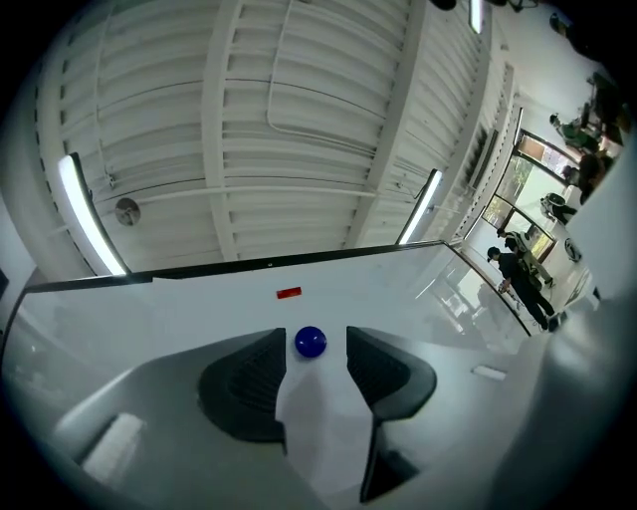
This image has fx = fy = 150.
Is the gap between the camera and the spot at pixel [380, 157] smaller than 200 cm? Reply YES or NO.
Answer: YES
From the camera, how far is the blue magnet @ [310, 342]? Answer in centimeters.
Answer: approx. 12.5 cm
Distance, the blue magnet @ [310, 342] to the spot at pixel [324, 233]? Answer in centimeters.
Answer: approx. 175.2 cm
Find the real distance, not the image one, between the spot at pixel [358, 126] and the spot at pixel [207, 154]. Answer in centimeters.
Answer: approx. 125.7 cm
